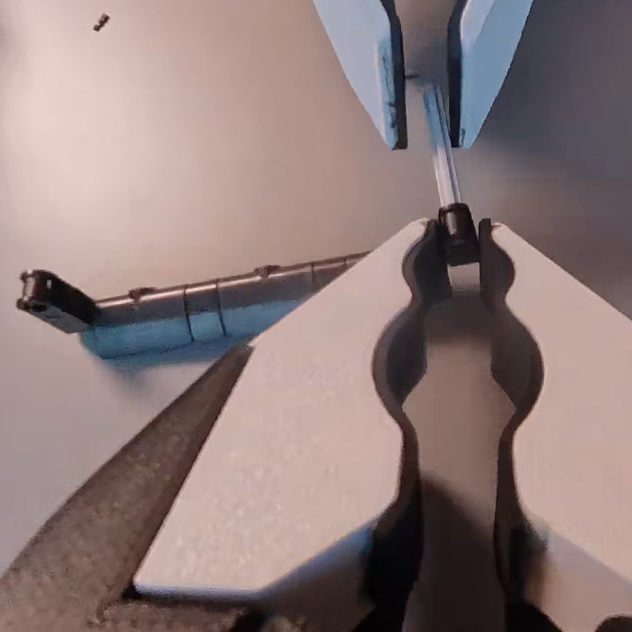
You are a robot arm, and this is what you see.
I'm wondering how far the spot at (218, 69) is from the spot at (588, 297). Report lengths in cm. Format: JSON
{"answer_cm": 14.2}
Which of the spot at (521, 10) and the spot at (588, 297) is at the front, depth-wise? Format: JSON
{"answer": "spot at (588, 297)"}
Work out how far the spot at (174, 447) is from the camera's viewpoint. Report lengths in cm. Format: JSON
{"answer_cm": 8.6}
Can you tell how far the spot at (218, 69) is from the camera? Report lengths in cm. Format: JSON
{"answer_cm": 19.9}
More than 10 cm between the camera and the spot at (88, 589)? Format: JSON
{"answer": false}
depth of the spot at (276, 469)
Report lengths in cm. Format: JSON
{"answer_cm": 8.0}
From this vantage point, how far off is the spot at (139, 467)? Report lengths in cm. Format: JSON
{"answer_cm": 8.4}
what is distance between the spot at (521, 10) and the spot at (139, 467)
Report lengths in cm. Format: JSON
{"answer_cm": 11.1}
